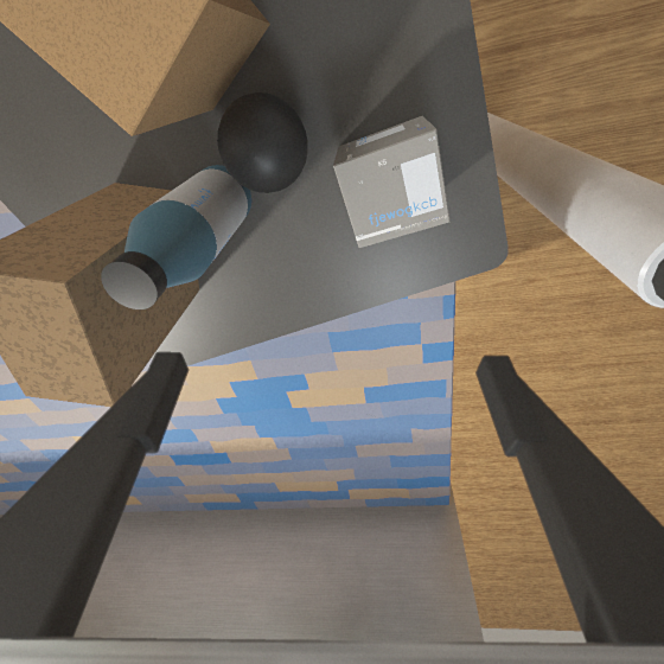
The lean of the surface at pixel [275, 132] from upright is 52°.
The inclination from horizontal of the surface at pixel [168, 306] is 90°.
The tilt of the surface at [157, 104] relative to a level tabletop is 90°.
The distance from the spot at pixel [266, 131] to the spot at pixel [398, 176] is 94 millimeters.
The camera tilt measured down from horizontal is 52°.
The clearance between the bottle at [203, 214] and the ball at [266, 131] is 10 millimeters.
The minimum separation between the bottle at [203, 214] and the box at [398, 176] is 87 millimeters.
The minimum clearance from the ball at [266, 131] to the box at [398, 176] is 22 millimeters.
